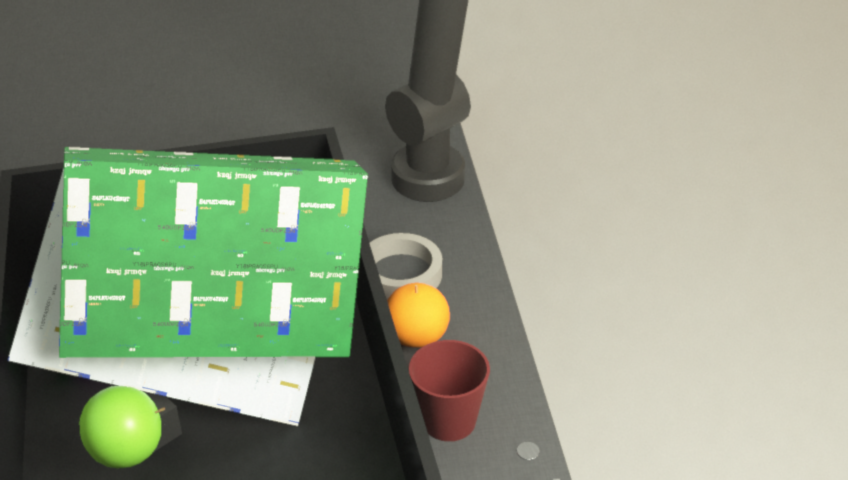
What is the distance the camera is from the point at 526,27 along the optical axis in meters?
3.294

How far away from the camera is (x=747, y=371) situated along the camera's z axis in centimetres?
224.3

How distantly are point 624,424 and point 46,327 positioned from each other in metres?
1.275

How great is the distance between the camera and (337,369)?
1.282m

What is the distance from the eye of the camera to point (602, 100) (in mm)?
2995

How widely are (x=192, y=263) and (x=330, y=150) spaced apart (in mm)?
351

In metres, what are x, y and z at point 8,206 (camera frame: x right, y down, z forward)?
(-0.474, -0.038, 1.321)

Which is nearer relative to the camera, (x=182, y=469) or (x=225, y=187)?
(x=225, y=187)

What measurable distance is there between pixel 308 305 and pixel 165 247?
15.2 centimetres

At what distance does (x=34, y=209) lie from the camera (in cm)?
140.5

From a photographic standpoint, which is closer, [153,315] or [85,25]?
[153,315]

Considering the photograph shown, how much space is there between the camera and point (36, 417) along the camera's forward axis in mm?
1229

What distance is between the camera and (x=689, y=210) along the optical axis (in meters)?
2.636

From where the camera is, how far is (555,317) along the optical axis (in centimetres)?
236.3

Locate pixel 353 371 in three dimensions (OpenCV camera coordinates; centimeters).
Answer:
(-7.8, 14.5, 127.9)

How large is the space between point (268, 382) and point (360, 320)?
0.557ft

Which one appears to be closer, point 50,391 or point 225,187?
point 225,187
